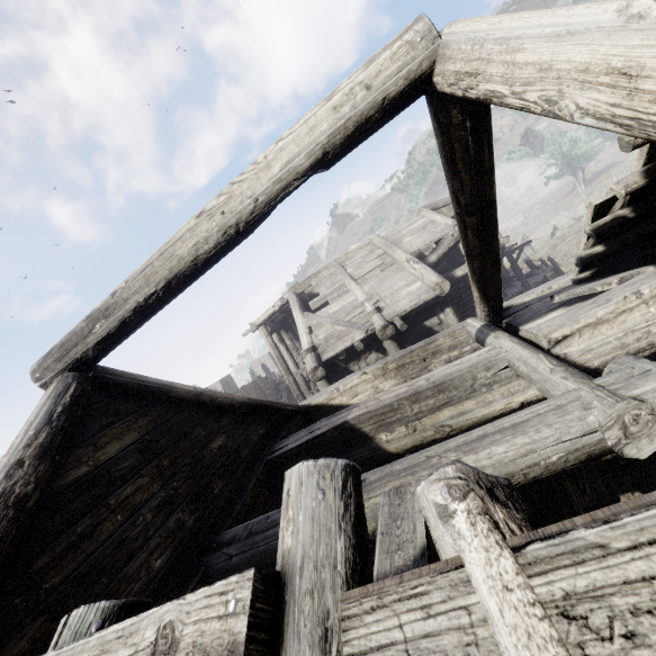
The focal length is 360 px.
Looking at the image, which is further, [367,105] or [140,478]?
[140,478]

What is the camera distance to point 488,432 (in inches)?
132

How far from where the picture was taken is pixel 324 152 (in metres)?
2.81

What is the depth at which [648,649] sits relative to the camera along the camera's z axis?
65 cm

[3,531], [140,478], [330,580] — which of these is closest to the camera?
[330,580]

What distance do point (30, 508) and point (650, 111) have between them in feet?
14.2

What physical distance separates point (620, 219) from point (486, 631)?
6042mm

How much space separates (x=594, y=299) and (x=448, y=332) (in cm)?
278

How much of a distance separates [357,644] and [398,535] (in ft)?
6.66

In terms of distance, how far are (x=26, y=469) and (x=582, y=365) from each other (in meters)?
6.05

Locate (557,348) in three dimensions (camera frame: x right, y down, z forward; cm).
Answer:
(302, 26, 484)

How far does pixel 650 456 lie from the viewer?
24.2ft

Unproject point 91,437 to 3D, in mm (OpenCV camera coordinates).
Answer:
(-2466, 1131, 3719)

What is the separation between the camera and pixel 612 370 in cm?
330

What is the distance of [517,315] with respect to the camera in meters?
6.54

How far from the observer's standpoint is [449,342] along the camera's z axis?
7449mm

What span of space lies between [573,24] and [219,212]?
253cm

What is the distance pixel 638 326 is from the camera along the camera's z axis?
460cm

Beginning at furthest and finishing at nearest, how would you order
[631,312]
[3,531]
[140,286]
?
1. [631,312]
2. [140,286]
3. [3,531]

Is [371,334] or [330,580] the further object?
[371,334]

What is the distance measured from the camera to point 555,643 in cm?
70

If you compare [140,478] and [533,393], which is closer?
[140,478]

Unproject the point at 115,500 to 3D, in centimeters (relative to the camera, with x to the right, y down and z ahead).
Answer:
(-212, 171, 358)
